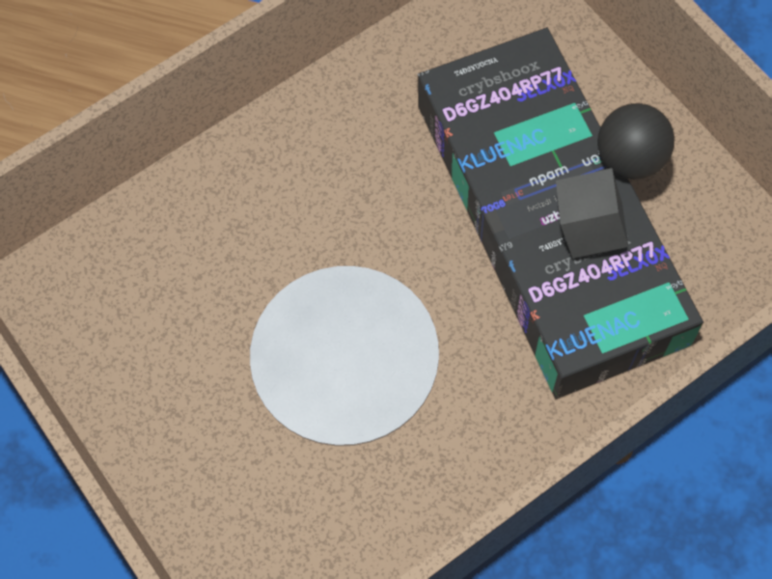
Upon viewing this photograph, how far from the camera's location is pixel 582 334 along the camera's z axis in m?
0.651

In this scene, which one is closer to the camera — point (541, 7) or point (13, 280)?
point (13, 280)

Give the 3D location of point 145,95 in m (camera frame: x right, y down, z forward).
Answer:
(-0.127, -0.103, 0.681)

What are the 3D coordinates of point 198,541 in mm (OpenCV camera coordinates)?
(-96, 129, 655)

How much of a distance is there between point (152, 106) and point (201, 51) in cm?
4.1

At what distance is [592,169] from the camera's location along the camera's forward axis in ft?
2.251

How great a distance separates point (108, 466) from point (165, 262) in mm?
118

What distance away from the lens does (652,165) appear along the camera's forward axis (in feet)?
2.161

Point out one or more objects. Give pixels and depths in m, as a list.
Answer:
- block [592, 213]: 0.635 m
- coaster [344, 356]: 0.687 m

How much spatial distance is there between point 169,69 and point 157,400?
0.576ft

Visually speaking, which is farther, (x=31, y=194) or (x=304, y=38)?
(x=304, y=38)

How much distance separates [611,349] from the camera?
647 millimetres

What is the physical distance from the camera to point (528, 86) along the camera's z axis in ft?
2.319

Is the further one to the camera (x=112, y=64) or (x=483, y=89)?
(x=112, y=64)

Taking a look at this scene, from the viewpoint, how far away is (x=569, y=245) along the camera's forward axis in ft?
2.136

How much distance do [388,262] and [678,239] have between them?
6.34 inches

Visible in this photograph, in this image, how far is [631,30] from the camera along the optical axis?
74.3cm

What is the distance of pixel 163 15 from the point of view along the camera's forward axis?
781 millimetres
